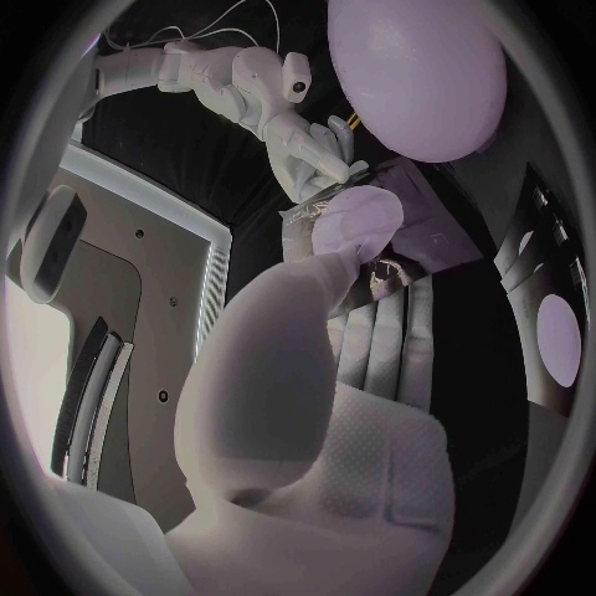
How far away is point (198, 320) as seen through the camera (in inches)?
49.97

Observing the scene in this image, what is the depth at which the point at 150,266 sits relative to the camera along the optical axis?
3.367 ft

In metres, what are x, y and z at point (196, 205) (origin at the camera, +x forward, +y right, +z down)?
(1.368, -1.001, -0.720)

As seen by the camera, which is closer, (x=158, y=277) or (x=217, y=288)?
(x=158, y=277)

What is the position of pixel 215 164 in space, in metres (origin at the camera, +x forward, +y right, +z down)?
(1.111, -0.688, -0.870)

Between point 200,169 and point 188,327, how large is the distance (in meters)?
1.055

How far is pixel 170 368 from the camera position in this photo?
1029 mm

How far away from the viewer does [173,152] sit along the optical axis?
92.1 cm

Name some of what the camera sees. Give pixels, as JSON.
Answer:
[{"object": "pale purple balloon", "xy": [416, 75]}, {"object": "flat grey sheet", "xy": [421, 217]}]

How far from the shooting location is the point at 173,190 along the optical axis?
1.183 meters

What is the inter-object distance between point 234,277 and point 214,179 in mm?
723

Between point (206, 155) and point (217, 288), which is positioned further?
point (217, 288)

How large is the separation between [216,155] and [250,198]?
437mm

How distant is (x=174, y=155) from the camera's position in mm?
946

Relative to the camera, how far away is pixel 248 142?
3.363 feet

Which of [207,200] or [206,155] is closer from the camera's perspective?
[206,155]

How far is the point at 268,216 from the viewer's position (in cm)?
122.1

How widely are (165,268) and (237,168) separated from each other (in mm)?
886
